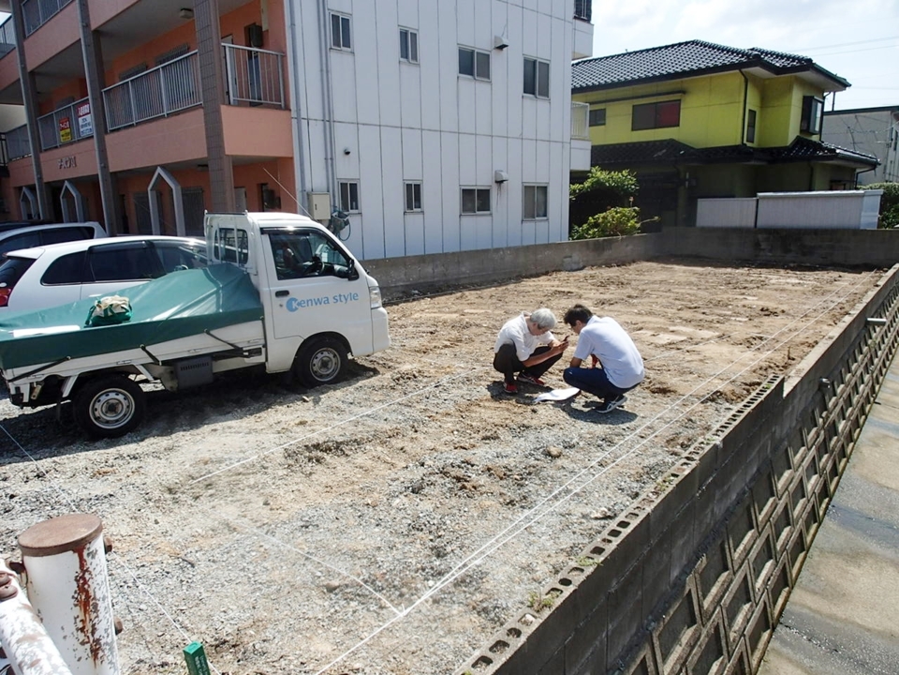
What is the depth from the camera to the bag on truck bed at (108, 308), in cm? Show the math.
Opposite edges: (88, 313), (131, 308)
Actual size across the line of sight ≈ 36.4 cm
Size in the image = sqrt((131 - 88)^2 + (313 - 308)^2) = 43 px
Focal length ≈ 640 px
Distance = focal length * actual size / size in the image = 640 * 36.4 / 43 = 541.8 cm
